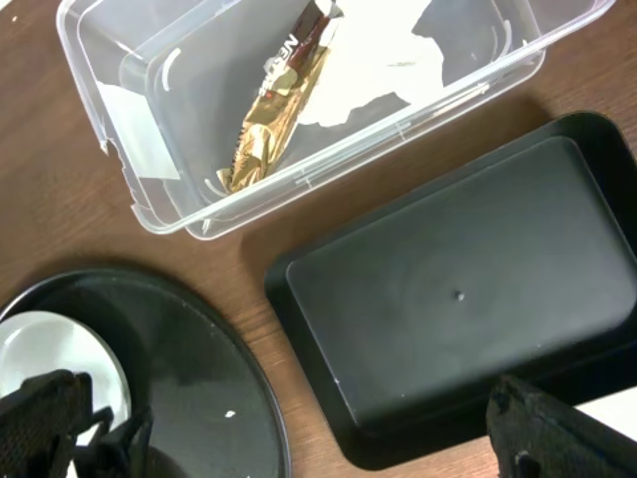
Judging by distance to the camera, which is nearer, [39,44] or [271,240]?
[271,240]

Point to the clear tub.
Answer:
(113, 120)

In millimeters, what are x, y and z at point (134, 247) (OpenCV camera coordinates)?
(-180, 8, 406)

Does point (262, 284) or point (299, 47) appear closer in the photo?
point (299, 47)

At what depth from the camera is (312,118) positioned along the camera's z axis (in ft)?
1.155

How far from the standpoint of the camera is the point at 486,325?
35.5 centimetres

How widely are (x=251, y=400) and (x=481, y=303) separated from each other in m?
0.217

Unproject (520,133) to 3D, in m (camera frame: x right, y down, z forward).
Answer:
(0.155, -0.081, 0.344)

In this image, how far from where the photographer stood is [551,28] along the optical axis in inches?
12.83

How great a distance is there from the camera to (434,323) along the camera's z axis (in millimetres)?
362

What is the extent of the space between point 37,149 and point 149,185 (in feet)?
0.678

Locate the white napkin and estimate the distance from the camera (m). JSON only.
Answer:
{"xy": [393, 67], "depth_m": 0.333}

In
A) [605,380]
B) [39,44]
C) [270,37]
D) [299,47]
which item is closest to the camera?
[299,47]

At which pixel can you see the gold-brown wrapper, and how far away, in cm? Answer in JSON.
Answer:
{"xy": [274, 120], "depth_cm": 33.1}

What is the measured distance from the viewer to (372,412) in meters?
0.376

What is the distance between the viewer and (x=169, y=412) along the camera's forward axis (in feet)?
1.334

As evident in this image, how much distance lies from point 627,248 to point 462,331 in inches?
5.19

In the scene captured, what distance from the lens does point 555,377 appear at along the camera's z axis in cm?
34.5

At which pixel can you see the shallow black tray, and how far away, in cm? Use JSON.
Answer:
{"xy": [459, 292], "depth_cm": 35.6}

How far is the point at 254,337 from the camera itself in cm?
39.0

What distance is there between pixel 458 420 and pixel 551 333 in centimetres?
9.9
